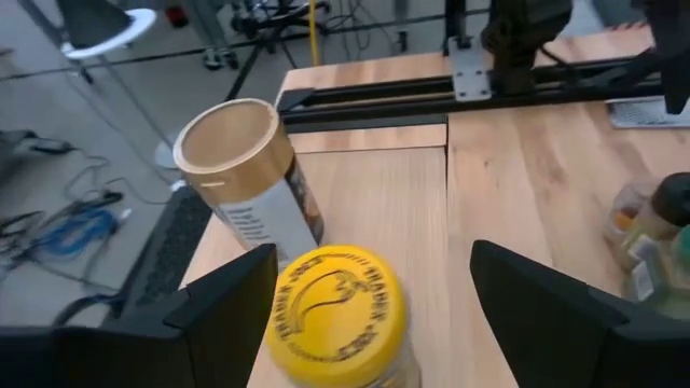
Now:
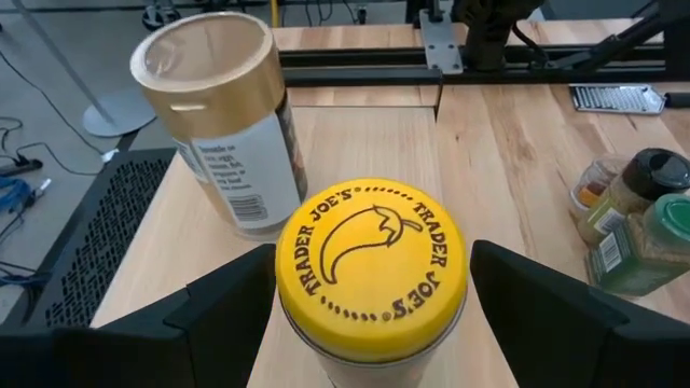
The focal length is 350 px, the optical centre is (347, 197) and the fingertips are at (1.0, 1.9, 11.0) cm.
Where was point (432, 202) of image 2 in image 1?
[385, 268]
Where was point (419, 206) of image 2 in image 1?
[369, 270]
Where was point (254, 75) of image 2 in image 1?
[263, 153]
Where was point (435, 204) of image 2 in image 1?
[385, 267]
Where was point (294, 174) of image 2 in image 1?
[308, 222]
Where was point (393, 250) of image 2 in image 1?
[344, 306]
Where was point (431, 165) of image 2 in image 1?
[439, 204]
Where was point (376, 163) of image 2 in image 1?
[389, 203]
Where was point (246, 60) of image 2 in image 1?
[256, 143]
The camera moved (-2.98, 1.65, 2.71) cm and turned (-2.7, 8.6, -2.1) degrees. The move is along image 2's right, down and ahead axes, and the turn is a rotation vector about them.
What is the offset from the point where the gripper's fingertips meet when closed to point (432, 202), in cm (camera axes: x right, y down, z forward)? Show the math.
Match in image 1: (385, 268)
Lens distortion: small
Without the rotation = (385, 268) rotated by (2.7, -8.6, 2.1) degrees = (330, 251)
Parallax in x = 330 − 432 = -102 px
Pixels from centre = 330 − 347 = -17 px
Depth = (focal length × move right − pixels from centre × move ahead) / parallax = (350 × (-2.98) − (-17) × 2.71) / (-102) = (-1043 − (-46.07)) / (-102) = -996.93 / (-102) = 9.8 cm
Right of the camera = (x − centre x) × depth / focal length = (432 − 347) × 9.8 / 350 = 2.4 cm
Down from the camera = (y − centre y) × depth / focal length = (202 − 197) × 9.8 / 350 = 0.1 cm
Offset = (right, down, depth) − fingertips = (2.4, 0.1, 9.8) − (1.0, 1.9, 11.0) = (1.4, -1.8, -1.2) cm
Between the fingers? no
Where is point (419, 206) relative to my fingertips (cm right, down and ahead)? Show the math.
Match in image 1: (369, 270)
Lens distortion: small
Without the rotation = (369, 270) rotated by (2.7, -8.6, 2.1) degrees = (314, 253)
Parallax in x = 314 − 419 = -105 px
Pixels from centre = 314 − 347 = -33 px
Depth = (focal length × move right − pixels from centre × move ahead) / parallax = (350 × (-2.98) − (-33) × 2.71) / (-105) = (-1043 − (-89.43)) / (-105) = -953.57 / (-105) = 9.1 cm
Right of the camera = (x − centre x) × depth / focal length = (419 − 347) × 9.1 / 350 = 1.9 cm
Down from the camera = (y − centre y) × depth / focal length = (206 − 197) × 9.1 / 350 = 0.2 cm
Offset = (right, down, depth) − fingertips = (1.9, 0.2, 9.1) − (1.0, 1.9, 11.0) = (0.9, -1.7, -1.9) cm
Between the fingers? no
